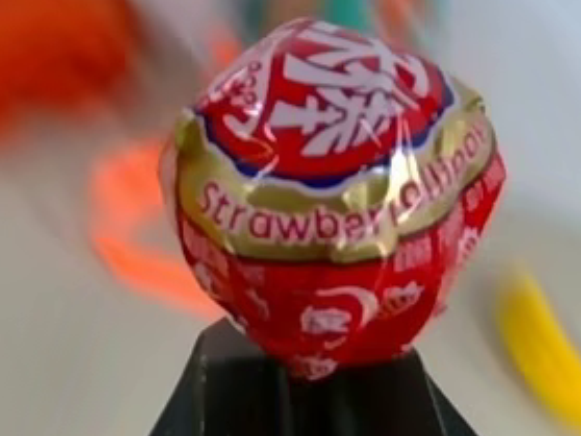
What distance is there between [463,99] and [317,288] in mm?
22

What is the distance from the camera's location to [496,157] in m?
0.08

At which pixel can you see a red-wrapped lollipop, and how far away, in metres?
(330, 201), 0.066 metres

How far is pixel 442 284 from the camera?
0.237 ft

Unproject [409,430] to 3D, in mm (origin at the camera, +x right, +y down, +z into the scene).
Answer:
(10, 18, 68)

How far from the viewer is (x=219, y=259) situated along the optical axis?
2.73 inches

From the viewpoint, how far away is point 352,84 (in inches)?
2.80

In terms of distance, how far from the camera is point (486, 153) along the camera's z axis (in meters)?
0.07

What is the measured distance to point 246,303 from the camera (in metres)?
0.07

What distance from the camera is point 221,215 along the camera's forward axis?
0.224 ft

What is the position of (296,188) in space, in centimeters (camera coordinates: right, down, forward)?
(0.0, -0.2, 6.6)

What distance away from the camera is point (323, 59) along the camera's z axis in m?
0.07
